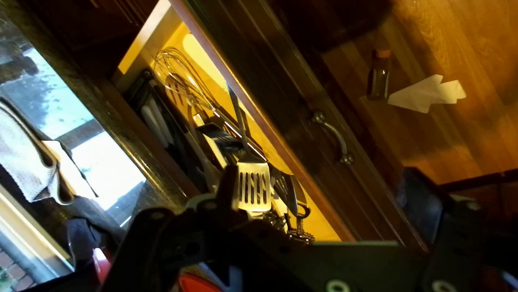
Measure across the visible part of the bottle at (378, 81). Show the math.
Physical size ≈ 19.1 cm
Endpoints: (377, 100), (382, 50)
Apparent size = √((382 - 377)² + (100 - 50)²) = 50 px
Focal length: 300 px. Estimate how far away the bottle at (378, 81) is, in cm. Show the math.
Depth = focal length · physical size / apparent size = 300 · 19.1 / 50 = 114.6 cm
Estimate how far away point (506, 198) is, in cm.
108.3
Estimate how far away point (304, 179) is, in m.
0.388
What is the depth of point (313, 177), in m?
0.390
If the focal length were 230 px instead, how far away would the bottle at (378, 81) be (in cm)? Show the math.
Depth = focal length · physical size / apparent size = 230 · 19.1 / 50 = 87.9 cm
